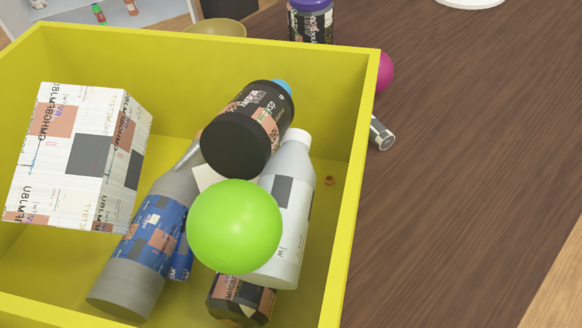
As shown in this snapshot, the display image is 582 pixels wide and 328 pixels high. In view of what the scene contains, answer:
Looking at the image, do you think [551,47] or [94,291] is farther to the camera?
[551,47]

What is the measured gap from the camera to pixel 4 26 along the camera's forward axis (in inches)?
53.59

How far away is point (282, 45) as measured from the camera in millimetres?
380

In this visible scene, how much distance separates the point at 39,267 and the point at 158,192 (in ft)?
0.544

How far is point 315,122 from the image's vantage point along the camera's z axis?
0.449 m

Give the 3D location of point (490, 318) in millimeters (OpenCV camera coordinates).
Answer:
(193, 149, 362)

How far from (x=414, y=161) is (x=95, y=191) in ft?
1.220

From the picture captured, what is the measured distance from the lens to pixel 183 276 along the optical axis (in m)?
0.370

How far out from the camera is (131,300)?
33.9 cm

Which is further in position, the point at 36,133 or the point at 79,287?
the point at 79,287

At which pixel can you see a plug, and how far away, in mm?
(187, 157), 423 mm

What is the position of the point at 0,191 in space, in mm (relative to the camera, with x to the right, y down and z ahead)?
(-325, 31, 419)

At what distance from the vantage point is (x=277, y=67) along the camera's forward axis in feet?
1.314

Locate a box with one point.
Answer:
(80, 160)

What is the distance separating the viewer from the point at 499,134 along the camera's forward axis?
511 mm

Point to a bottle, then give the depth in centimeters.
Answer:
[295,207], 31.7 centimeters

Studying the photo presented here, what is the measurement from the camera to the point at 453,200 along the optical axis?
0.448 m

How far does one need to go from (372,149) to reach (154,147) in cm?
30.7

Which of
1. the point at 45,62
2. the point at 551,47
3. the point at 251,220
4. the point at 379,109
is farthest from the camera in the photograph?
the point at 551,47

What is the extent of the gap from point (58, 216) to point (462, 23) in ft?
2.306
